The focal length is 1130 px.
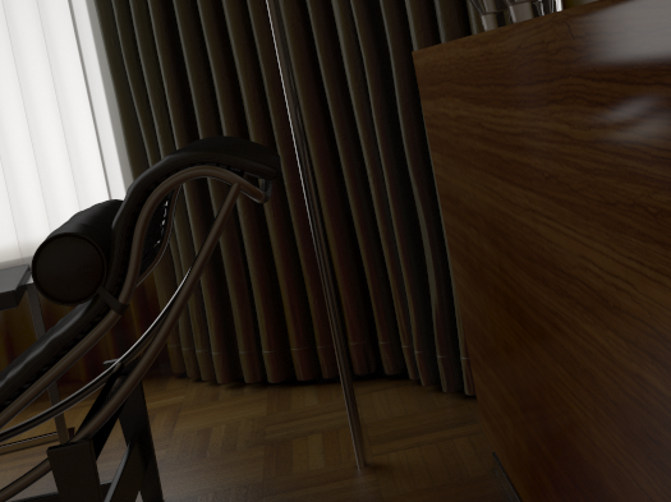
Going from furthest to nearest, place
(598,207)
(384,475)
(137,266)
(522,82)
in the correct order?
1. (384,475)
2. (137,266)
3. (522,82)
4. (598,207)

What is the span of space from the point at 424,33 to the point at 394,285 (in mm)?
721

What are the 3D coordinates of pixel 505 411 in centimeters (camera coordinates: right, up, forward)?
(30, -28, 200)

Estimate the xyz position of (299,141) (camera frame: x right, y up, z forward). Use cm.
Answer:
(-8, 24, 249)

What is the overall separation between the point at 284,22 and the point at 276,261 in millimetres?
698

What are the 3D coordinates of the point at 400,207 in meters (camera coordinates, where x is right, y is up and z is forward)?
(0.17, 0.12, 2.98)

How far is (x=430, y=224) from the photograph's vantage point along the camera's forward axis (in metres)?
2.89

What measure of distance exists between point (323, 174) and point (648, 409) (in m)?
2.20

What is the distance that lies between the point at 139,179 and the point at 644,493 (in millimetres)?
1135

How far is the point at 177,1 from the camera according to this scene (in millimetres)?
3305

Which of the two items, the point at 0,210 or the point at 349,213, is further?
the point at 0,210

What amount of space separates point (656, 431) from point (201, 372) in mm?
2685

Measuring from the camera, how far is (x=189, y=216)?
3464 mm

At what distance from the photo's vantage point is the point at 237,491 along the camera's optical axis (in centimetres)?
262

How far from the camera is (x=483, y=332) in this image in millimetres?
2073

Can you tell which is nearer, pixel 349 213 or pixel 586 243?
pixel 586 243

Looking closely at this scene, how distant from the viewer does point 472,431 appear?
2690 mm

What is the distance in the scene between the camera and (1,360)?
3826 millimetres

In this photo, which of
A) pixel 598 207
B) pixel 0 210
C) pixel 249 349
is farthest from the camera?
pixel 0 210

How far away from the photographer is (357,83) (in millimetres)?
3009

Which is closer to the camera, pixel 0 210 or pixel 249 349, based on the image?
pixel 249 349

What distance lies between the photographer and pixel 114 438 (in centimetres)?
325

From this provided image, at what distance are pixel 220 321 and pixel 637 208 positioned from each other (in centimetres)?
264
